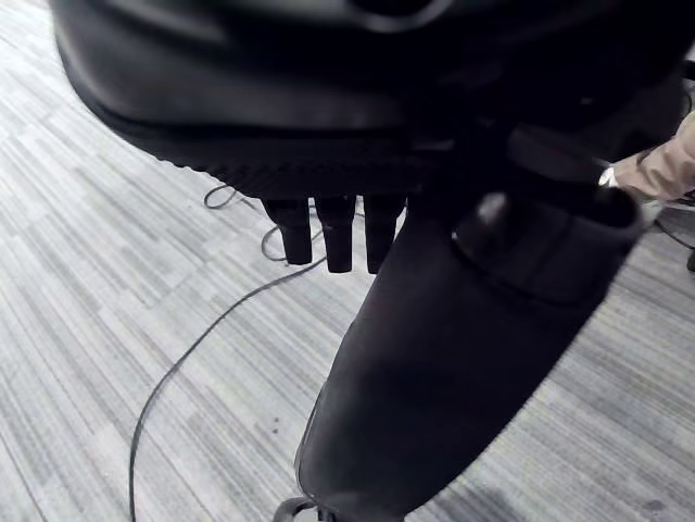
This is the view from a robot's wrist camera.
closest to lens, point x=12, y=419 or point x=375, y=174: point x=375, y=174
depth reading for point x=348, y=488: 9.6 centimetres
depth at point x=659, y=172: 65.6 centimetres
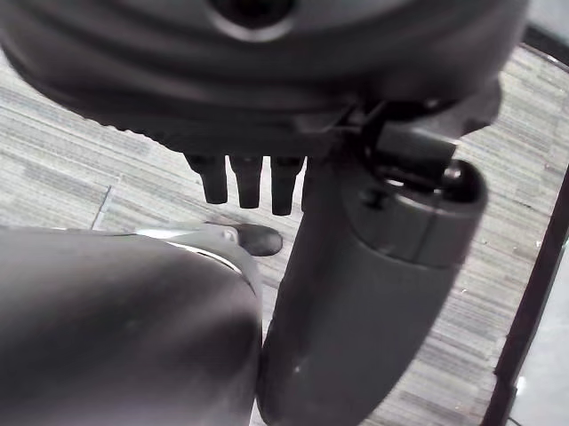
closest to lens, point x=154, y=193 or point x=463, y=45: point x=463, y=45
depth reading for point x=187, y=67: 4.8 centimetres
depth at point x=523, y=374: 63.1 centimetres
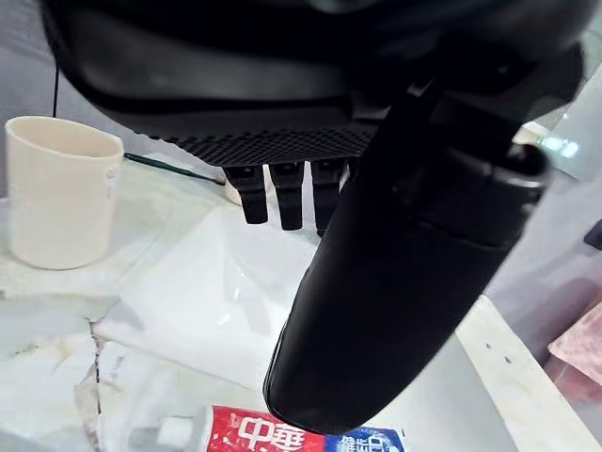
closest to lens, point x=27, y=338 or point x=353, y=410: point x=353, y=410
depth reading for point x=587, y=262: 60.9 centimetres
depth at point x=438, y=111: 4.6 centimetres
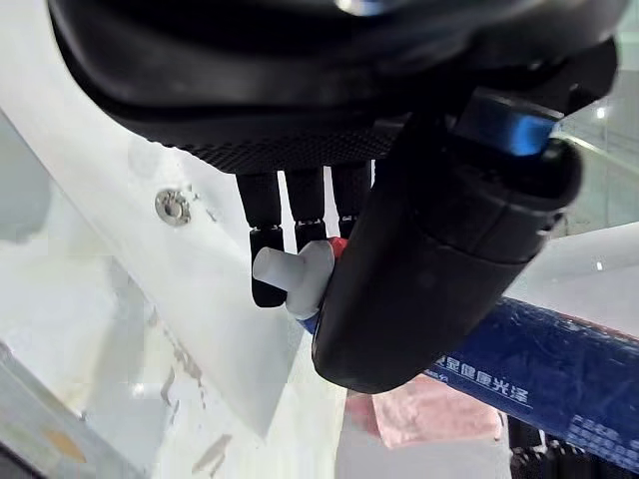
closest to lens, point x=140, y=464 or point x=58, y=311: point x=58, y=311
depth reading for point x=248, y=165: 8.7 centimetres
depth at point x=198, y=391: 27.6 centimetres
